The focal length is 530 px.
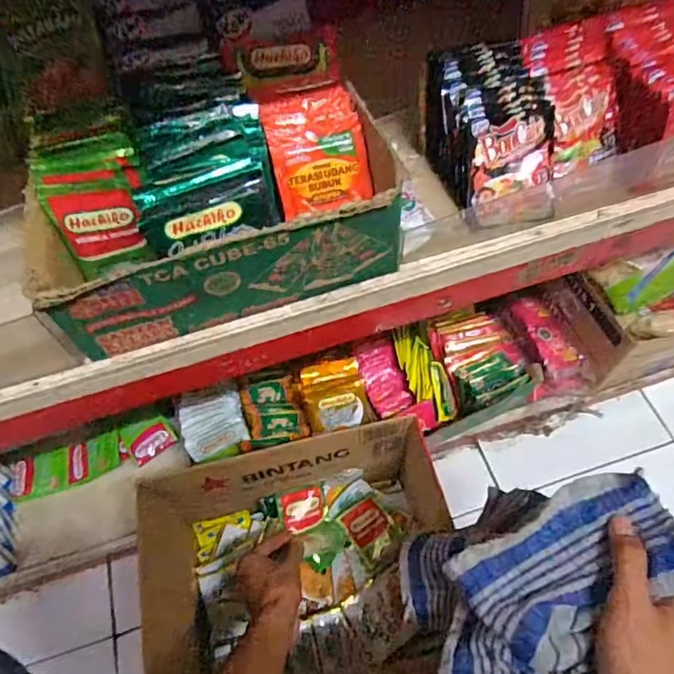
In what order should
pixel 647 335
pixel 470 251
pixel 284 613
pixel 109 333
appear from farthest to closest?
1. pixel 647 335
2. pixel 284 613
3. pixel 470 251
4. pixel 109 333

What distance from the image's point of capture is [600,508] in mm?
388

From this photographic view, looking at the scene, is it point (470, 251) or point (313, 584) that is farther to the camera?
point (313, 584)

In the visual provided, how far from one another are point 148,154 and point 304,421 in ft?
1.389

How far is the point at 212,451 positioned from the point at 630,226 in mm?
543

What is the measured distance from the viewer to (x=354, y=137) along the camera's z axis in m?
0.409

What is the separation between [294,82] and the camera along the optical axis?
15.96 inches

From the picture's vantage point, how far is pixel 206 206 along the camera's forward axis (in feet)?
1.118

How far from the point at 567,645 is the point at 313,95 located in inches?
17.18

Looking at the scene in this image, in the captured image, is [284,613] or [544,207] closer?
[544,207]

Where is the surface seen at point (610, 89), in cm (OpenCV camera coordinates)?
(23.1, -20.9, 44.5)

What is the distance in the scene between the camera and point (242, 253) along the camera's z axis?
349 mm

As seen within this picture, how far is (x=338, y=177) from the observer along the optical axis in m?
0.414

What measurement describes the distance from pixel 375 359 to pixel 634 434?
444 mm

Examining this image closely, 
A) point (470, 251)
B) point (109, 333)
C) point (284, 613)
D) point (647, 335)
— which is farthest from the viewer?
point (647, 335)

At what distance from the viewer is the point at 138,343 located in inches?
15.56

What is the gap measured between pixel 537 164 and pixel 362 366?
0.440m

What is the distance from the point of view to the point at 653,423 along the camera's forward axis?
85.6 centimetres

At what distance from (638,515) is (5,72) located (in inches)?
26.08

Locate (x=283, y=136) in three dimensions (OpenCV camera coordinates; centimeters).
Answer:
(-4.1, -15.2, 39.9)

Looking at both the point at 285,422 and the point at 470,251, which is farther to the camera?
the point at 285,422

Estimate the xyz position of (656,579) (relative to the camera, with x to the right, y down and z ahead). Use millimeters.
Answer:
(209, 159, 346)

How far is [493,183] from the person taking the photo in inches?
17.12
